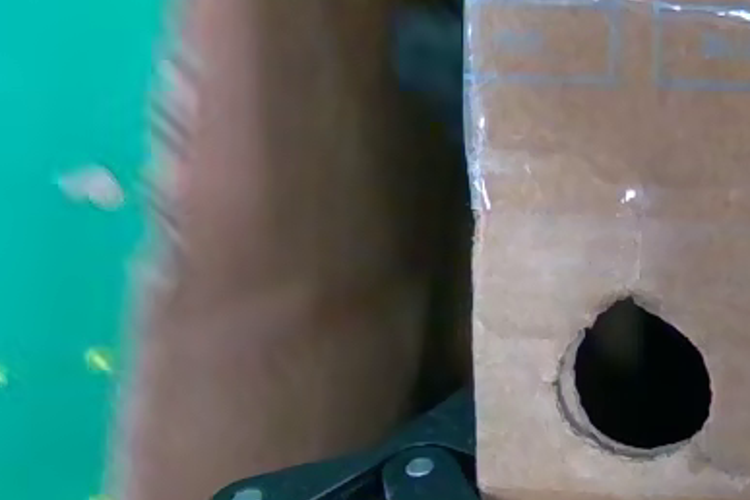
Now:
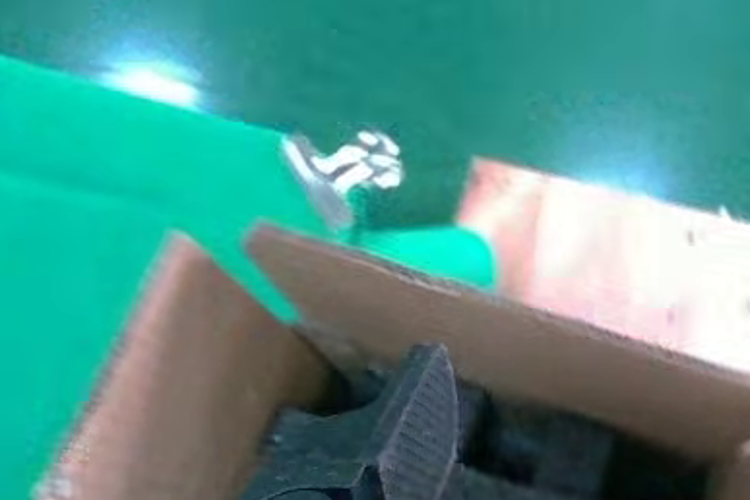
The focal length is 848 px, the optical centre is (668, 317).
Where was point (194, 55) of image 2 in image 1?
out of view
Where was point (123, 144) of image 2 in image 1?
out of view
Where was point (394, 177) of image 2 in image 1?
out of view
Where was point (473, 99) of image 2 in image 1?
out of view
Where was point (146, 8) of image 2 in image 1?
out of view
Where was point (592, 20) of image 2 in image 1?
out of view
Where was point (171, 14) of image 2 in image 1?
out of view
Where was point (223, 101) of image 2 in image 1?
out of view
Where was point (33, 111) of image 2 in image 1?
out of view
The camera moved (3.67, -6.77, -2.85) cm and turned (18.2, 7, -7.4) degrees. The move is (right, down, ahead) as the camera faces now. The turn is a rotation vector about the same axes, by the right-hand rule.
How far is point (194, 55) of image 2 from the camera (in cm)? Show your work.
Match in image 1: out of view, so can't triangulate
Depth ≈ 54.3 cm
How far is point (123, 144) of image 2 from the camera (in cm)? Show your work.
Match in image 1: out of view, so can't triangulate
Depth ≈ 51.9 cm
